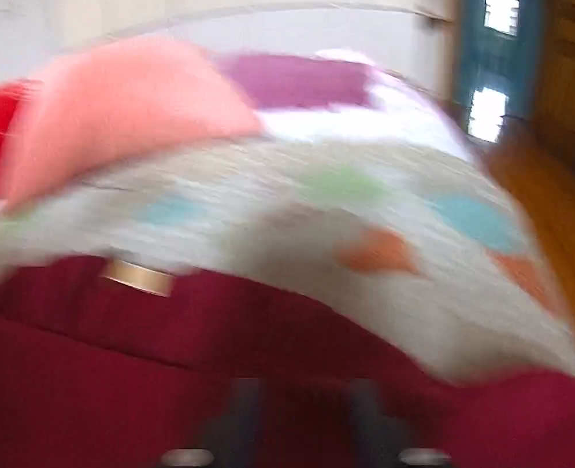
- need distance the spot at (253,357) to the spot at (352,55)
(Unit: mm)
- about 1037mm
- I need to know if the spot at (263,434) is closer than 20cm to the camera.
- yes
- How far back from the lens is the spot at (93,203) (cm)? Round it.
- about 40cm
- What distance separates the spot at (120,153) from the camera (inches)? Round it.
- about 18in
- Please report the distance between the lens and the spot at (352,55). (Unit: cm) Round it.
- about 100cm
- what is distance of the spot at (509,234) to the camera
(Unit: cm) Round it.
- about 32cm
